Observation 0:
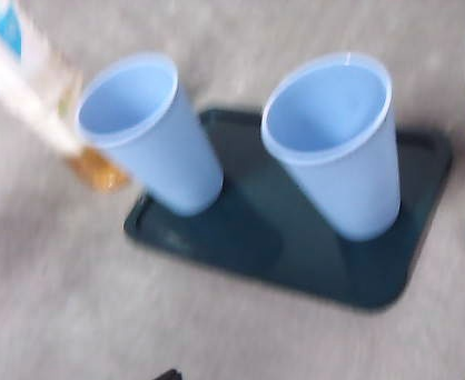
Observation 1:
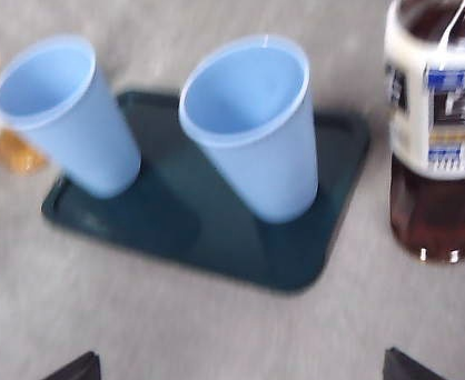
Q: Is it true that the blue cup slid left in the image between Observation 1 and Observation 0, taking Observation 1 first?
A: No
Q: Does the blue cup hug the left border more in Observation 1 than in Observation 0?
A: Yes
